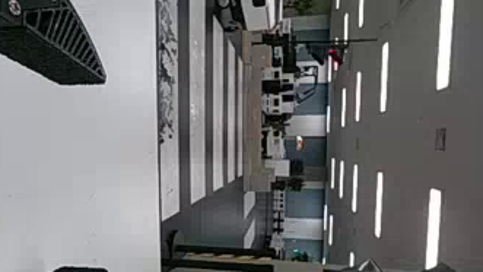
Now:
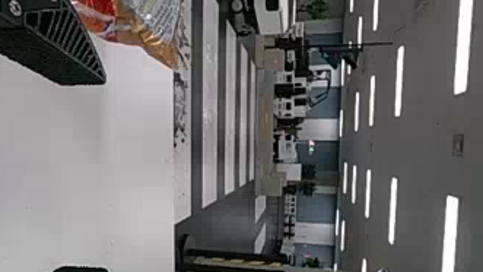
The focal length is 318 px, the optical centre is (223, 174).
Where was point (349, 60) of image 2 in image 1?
[335, 56]
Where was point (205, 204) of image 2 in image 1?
[193, 200]
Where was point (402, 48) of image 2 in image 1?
[386, 45]
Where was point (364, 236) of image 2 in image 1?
[351, 230]
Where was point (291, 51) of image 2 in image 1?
[278, 48]
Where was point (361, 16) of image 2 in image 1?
[347, 13]
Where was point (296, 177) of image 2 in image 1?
[285, 173]
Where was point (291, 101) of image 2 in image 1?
[278, 97]
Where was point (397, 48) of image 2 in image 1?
[382, 45]
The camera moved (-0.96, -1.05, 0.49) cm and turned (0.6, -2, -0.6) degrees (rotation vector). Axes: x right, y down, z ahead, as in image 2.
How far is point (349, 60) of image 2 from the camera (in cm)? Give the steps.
In image 1: (335, 56)
Lens distortion: small
Corrected for the turn = (335, 56) rotated by (-0.6, 2, 0.6) degrees = (348, 60)
Shift in x = 348 - 349 = -1 px, too small to triangulate
Depth ~ 595.7 cm
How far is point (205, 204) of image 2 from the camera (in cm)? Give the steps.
In image 1: (193, 200)
Lens distortion: small
Corrected for the turn = (193, 200) rotated by (-0.6, 2, 0.6) degrees = (204, 203)
Shift in x = 204 - 205 = -1 px, too small to triangulate
Depth ~ 332.2 cm
